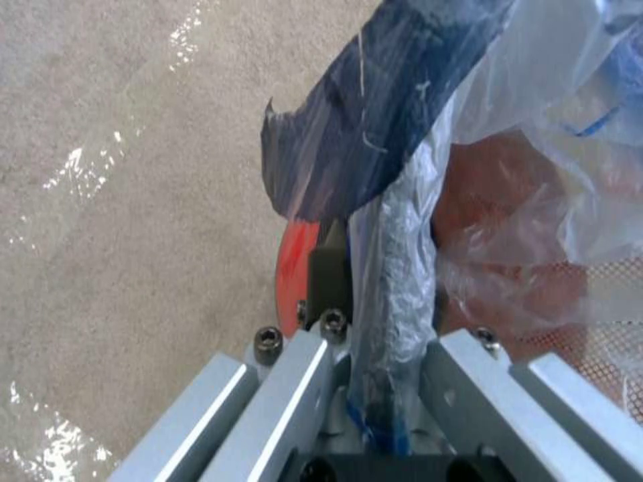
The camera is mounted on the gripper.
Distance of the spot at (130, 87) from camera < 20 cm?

no

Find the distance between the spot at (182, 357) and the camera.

0.36 m

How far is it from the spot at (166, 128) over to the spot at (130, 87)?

0.05 m

